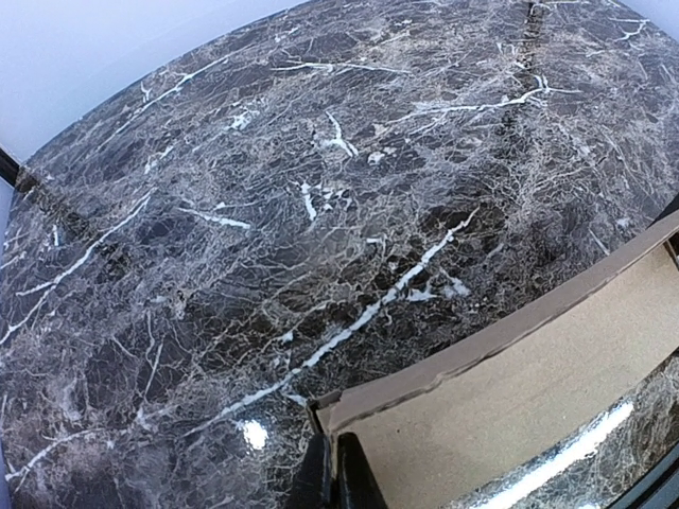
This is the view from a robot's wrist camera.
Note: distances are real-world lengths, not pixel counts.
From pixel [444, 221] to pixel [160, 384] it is 25.3 centimetres.
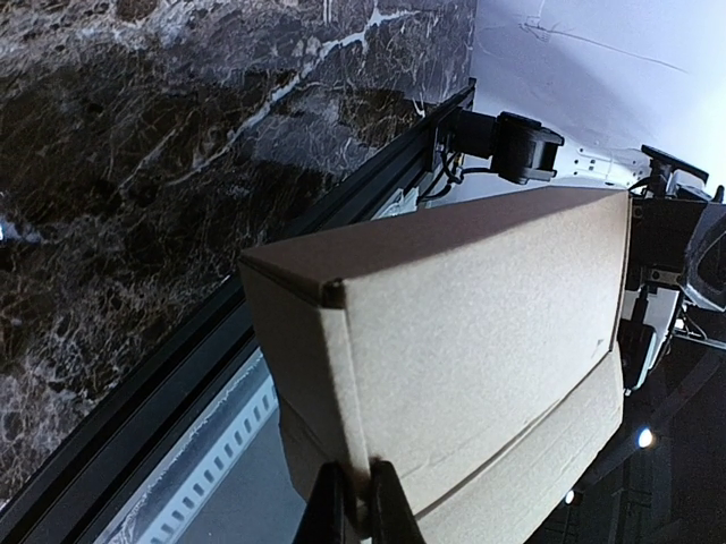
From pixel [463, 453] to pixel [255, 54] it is 17.2 centimetres.
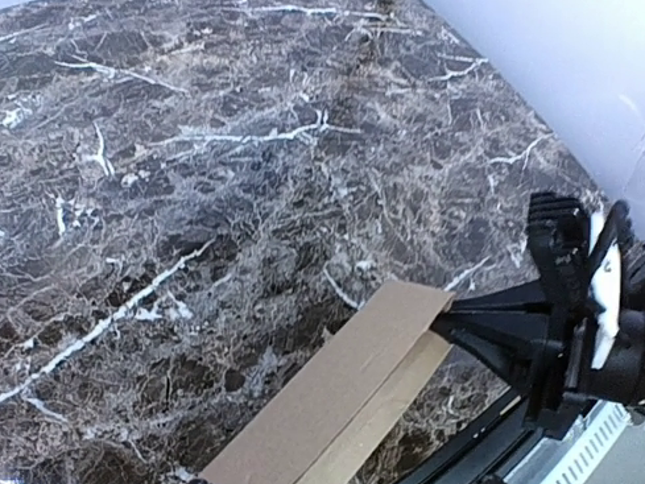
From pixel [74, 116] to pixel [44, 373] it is 25.6 centimetres.
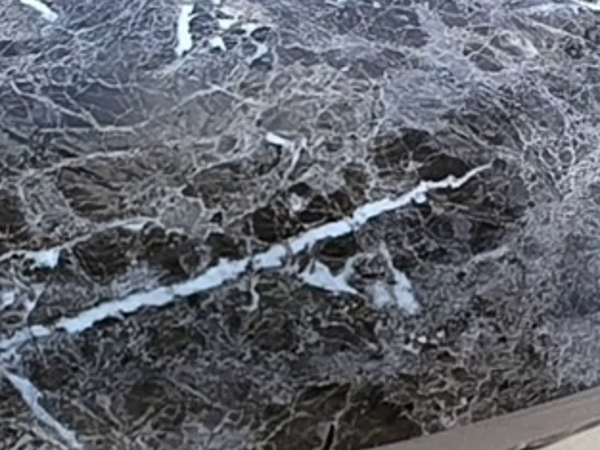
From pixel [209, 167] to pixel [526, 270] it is 12.8 centimetres.
